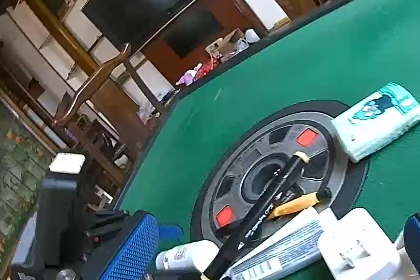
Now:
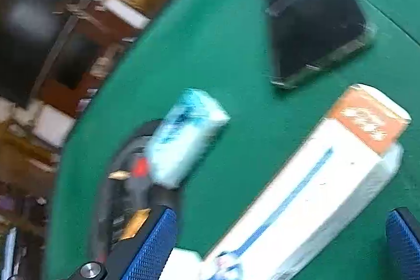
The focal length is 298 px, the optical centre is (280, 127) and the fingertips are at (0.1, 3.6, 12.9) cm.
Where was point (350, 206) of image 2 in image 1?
out of view
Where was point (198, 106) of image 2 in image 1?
[406, 98]
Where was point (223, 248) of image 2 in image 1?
out of view
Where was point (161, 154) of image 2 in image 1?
[356, 129]
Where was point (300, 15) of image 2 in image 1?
out of view
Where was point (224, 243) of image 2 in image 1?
out of view
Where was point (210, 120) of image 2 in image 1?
[415, 112]
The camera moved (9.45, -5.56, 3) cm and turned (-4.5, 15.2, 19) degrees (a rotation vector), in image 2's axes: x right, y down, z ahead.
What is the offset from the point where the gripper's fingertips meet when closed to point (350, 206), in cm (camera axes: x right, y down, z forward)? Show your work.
Match in image 1: out of view, so can't triangulate
Depth by eye ≈ 13.6 cm
Right of the camera ≈ 3.4 cm
Down from the camera ≈ 3.8 cm
From the fingertips = (right, down, depth) - fingertips = (3.4, 3.8, 13.6) - (0.1, 3.6, 12.9) = (3.3, 0.2, 0.7) cm
Between the fingers? maybe
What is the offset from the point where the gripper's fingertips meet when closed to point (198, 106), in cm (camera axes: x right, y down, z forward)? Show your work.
Match in image 1: (406, 98)
Lens distortion: too large to triangulate
Depth by eye ≈ 24.8 cm
Right of the camera ≈ -7.0 cm
Down from the camera ≈ -1.8 cm
From the fingertips = (right, down, depth) - fingertips = (-7.0, -1.8, 24.8) - (0.1, 3.6, 12.9) = (-7.1, -5.4, 11.9) cm
Between the fingers? no
